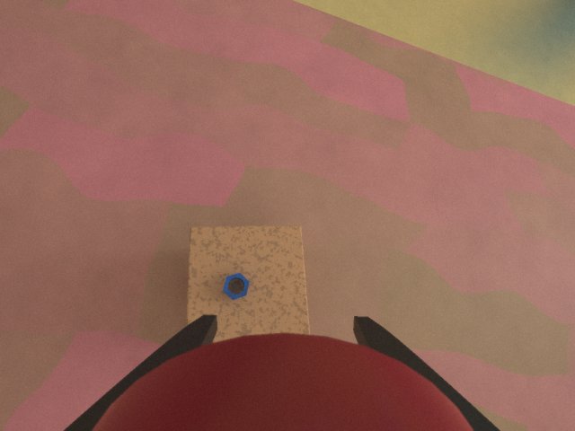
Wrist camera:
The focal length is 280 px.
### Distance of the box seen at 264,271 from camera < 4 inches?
No

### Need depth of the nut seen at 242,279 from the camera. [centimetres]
~15.5 centimetres

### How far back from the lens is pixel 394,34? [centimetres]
~135.5 centimetres

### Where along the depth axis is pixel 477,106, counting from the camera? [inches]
~13.5 inches

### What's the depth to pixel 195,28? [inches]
~11.6 inches

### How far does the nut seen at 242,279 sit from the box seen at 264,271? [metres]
~0.016 metres

